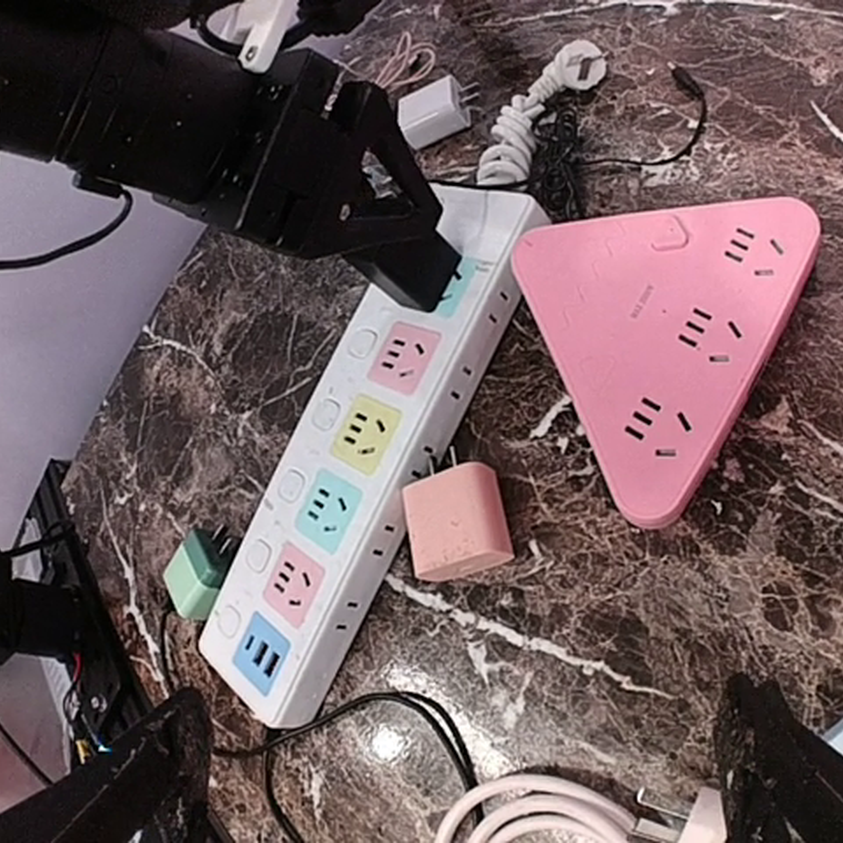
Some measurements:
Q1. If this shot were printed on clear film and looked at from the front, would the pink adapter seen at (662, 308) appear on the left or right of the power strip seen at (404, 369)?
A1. Right

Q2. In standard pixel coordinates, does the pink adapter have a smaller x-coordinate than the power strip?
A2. No

